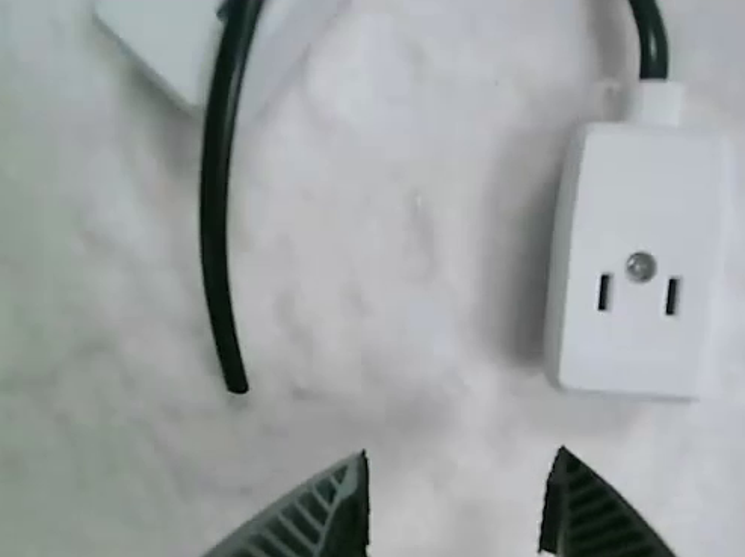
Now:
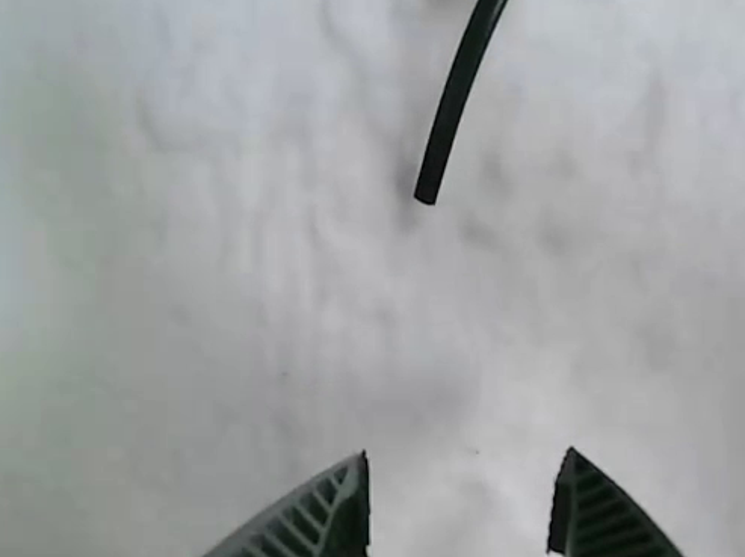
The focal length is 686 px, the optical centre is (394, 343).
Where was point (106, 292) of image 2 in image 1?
[18, 537]
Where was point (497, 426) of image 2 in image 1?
[396, 552]
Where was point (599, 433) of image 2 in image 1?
[484, 534]
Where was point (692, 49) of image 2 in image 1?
[445, 191]
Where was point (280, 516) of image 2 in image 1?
on the gripper
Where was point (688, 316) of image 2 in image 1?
[524, 418]
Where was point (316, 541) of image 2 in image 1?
on the gripper
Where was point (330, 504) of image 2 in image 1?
on the gripper
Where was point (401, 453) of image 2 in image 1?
out of view
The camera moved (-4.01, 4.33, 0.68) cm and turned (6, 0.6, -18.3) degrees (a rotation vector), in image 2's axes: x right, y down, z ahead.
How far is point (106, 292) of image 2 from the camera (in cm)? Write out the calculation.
Match in image 1: (18, 537)
Lens distortion: small
Without the rotation = (18, 537) rotated by (-6, -0.6, 18.3) degrees = (-56, 482)
Shift in y = 482 − 292 = 190 px
Pixels from centre = 482 − 343 = 139 px
Depth = (focal length × move down − pixels from centre × move ahead) ÷ shift = (686 × 4.33 − 139 × 0.68) ÷ 190 = (2970.38 − 94.52) ÷ 190 = 2875.86 ÷ 190 = 15.1 cm
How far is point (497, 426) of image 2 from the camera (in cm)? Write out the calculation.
Match in image 1: (396, 552)
Lens distortion: small
Without the rotation = (396, 552) rotated by (-6, -0.6, 18.3) degrees = (309, 621)
Shift in y = 621 − 426 = 195 px
Pixels from centre = 621 − 343 = 278 px
Depth = (focal length × move down − pixels from centre × move ahead) ÷ shift = (686 × 4.33 − 278 × 0.68) ÷ 195 = (2970.38 − 189.04) ÷ 195 = 2781.34 ÷ 195 = 14.3 cm
